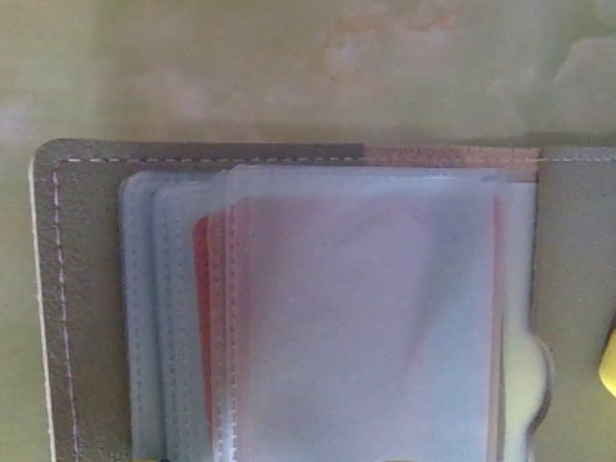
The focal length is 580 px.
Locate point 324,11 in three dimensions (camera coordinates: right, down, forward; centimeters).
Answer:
(0.3, -4.1, 11.2)

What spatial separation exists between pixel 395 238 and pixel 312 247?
0.59 inches

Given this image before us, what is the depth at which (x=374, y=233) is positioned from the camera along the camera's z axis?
0.320ft

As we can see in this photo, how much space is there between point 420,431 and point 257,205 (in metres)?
0.051

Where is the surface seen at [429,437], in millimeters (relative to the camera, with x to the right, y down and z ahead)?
(22, 38, 105)

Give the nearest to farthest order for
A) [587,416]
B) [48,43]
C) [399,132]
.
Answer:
[48,43]
[399,132]
[587,416]

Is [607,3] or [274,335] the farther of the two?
[607,3]

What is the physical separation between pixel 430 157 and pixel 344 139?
20 millimetres

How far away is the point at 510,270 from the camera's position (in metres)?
0.127

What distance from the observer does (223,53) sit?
4.06 inches

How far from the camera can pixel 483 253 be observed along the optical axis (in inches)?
4.25

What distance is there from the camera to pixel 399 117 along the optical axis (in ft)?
0.391

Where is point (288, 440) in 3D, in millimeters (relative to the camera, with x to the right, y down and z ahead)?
(-3, 35, 94)

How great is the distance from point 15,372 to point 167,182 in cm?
3.9

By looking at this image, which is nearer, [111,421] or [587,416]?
[111,421]

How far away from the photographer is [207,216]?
0.088 metres

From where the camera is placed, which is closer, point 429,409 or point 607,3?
point 429,409

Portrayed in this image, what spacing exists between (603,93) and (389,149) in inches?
2.42

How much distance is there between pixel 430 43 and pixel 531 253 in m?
0.050

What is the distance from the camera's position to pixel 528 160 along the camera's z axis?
0.132 m

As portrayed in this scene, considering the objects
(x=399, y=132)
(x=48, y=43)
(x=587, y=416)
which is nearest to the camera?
(x=48, y=43)

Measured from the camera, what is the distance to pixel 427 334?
0.339 feet

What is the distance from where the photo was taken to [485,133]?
0.423 ft
